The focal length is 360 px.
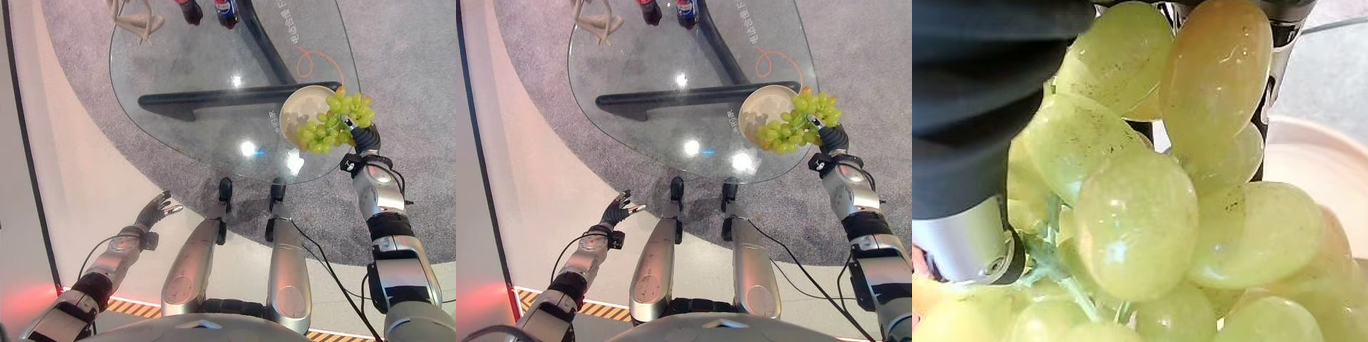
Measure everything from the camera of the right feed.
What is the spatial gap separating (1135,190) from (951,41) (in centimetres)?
3.8

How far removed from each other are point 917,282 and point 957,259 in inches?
1.88

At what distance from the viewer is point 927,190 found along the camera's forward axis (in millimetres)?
66

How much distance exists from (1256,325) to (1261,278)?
0.01m

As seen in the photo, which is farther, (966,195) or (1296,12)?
(1296,12)

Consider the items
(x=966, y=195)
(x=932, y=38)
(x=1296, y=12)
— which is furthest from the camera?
(x=1296, y=12)

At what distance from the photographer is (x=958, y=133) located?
59 millimetres

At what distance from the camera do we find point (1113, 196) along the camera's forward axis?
0.07 m

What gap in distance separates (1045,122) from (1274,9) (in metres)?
0.06

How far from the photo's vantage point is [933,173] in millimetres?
62

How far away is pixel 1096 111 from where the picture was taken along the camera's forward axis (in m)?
0.09

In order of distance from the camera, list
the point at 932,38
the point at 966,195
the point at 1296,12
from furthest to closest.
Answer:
the point at 1296,12 > the point at 966,195 > the point at 932,38

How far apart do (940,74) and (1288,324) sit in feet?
0.26

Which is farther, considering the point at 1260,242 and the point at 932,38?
the point at 1260,242

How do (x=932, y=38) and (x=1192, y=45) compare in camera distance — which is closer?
(x=932, y=38)

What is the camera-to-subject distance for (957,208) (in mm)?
72

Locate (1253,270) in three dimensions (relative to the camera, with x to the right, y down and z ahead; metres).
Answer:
(0.027, 0.023, 0.083)

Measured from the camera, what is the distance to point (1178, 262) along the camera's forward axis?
78 mm

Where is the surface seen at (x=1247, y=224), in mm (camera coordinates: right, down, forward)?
(25, 12, 84)

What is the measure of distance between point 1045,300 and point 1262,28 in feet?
0.29

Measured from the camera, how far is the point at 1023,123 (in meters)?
0.07

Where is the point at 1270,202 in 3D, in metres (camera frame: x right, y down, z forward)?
(0.031, 0.007, 0.086)

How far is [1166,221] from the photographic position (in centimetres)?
7.4
